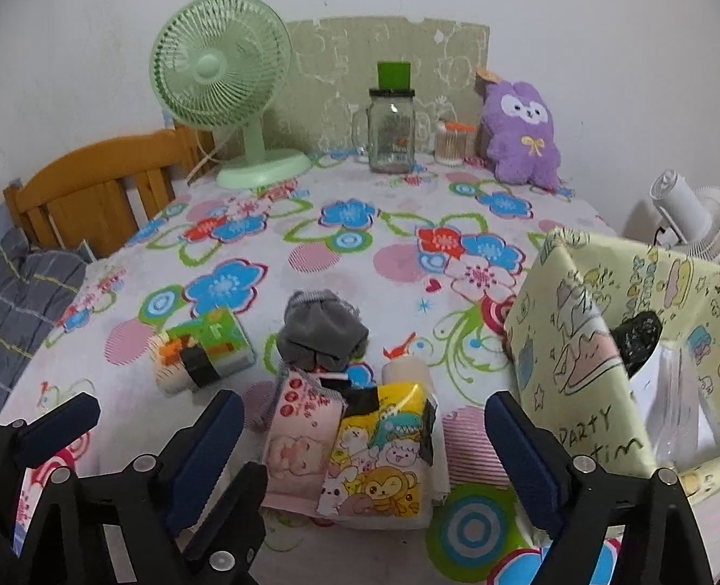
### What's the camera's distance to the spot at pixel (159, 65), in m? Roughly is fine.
Estimated at 0.33 metres.

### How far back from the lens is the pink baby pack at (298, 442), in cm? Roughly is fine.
Looks like 17 centimetres.

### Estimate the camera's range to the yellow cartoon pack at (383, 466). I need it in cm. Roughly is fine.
13 centimetres.

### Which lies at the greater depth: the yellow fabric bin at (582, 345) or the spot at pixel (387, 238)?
The farther one is the spot at pixel (387, 238).

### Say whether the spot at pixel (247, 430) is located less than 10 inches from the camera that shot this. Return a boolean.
True

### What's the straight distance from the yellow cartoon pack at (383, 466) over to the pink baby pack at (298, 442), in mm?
Roughly 59 millimetres.

